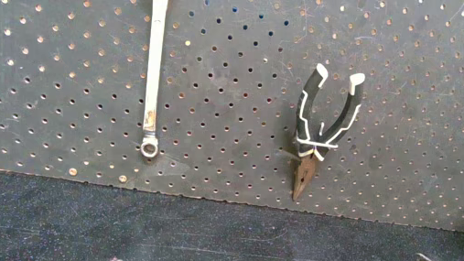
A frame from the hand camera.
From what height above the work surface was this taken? The camera is at 23.4 cm.
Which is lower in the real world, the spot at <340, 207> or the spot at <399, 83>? The spot at <340, 207> is lower.
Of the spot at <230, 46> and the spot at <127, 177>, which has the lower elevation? The spot at <127, 177> is lower.
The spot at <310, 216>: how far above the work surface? It's 0.0 cm up.
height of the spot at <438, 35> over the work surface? Its height is 23.8 cm.
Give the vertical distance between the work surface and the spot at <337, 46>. Its height is 20.1 cm.
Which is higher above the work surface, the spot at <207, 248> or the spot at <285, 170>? The spot at <285, 170> is higher.
